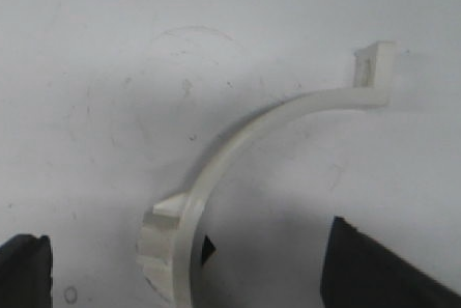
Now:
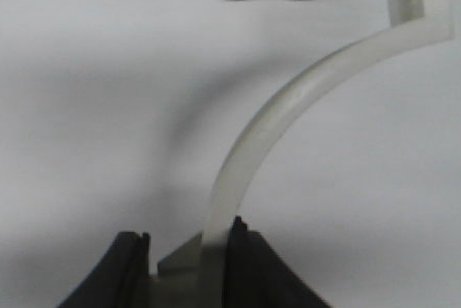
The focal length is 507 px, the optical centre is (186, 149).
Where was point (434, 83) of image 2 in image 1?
out of view
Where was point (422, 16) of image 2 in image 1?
moved
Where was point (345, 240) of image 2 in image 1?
out of view
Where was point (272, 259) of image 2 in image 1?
on the gripper
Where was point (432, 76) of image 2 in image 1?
out of view
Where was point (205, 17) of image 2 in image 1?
out of view
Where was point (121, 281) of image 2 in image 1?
on the gripper
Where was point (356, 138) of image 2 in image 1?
out of view
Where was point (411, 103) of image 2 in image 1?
out of view
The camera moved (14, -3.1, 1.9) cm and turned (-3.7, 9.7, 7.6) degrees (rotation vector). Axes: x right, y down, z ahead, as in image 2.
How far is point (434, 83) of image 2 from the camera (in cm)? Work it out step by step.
Same point in image 1: out of view, so can't triangulate
Depth ≈ 20.4 cm
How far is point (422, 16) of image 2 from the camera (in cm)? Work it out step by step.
Same point in image 1: it moved, so can't triangulate
Depth ≈ 11.8 cm
